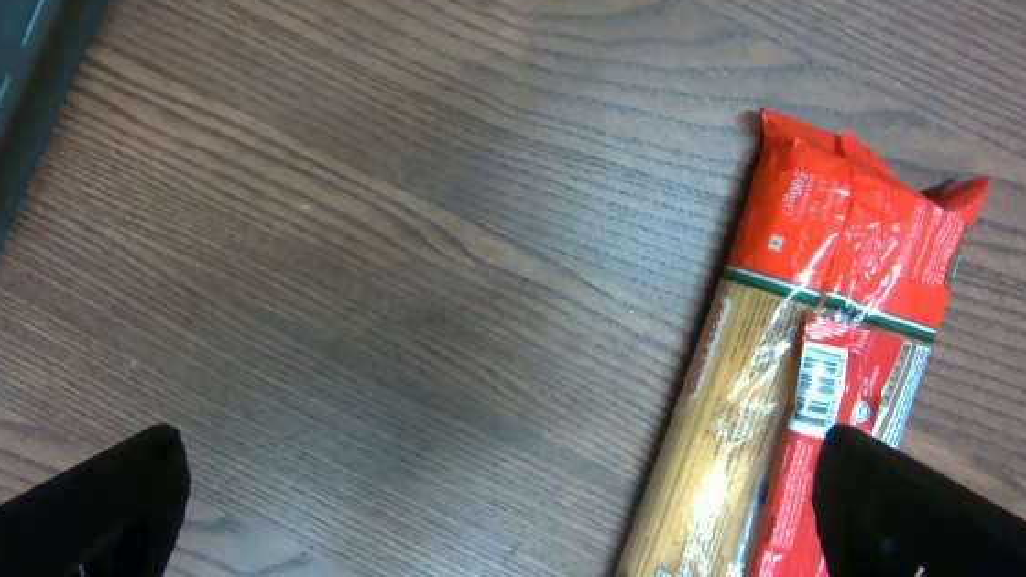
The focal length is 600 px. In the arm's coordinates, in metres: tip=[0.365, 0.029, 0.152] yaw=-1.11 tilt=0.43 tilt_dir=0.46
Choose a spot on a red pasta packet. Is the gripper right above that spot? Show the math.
Red pasta packet: at (874, 235)
Going straight down, the gripper lands at: (490, 320)
Gap right in the image ≈ 0.140 m
Gap up in the image ≈ 0.037 m
Image right, in the arm's axes = (cos(yaw), sin(yaw)) = (cos(-1.11), sin(-1.11)) = (0.445, -0.896)
Image up, in the arm's axes = (-sin(yaw), cos(yaw)) = (0.896, 0.445)
Move = gap right * image right + gap up * image up = 0.140 * (0.445, -0.896) + 0.037 * (0.896, 0.445) = (0.095, -0.109) m
Goal = tip + move = (0.365, 0.029) + (0.095, -0.109) = (0.460, -0.080) m
Distance to move = sqrt(0.095^2 + (-0.109)^2) = 0.145 m
Lined up (within 0.02 m)? 0.145 >= 0.02, so no
